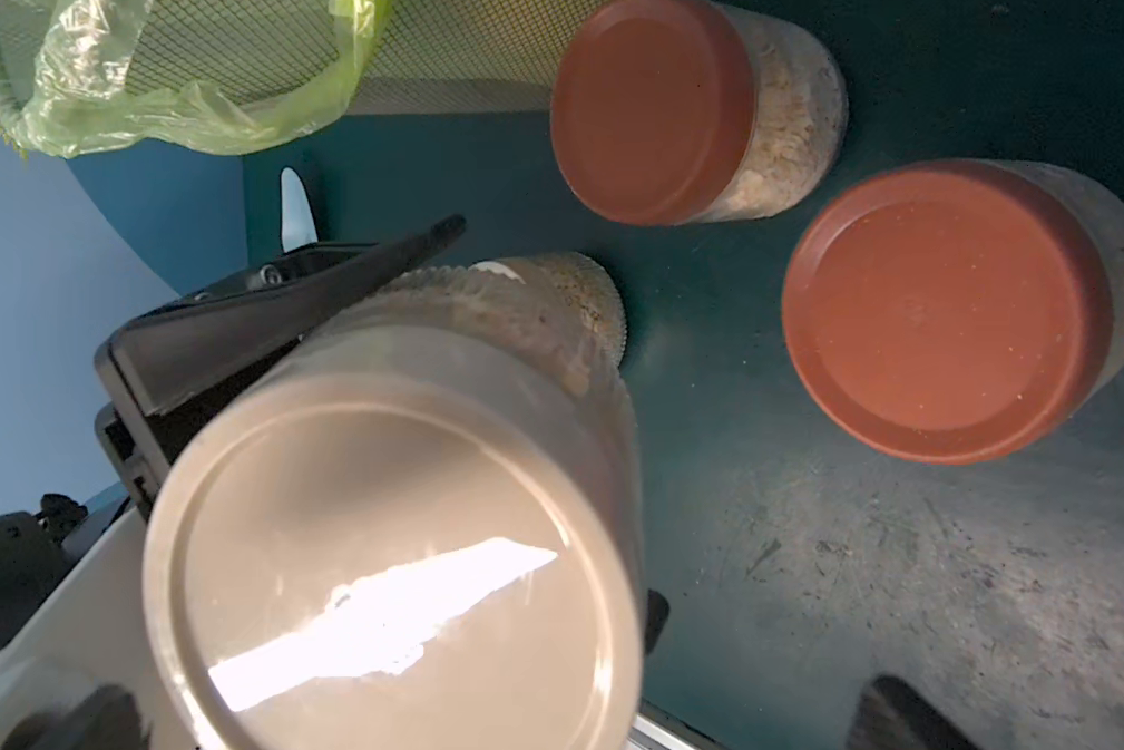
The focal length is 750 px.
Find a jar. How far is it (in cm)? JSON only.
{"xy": [695, 93], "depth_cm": 26.4}
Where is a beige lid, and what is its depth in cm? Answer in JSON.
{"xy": [391, 594], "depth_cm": 10.8}
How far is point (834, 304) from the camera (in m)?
0.234
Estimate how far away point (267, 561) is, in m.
0.112
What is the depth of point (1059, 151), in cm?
27.6
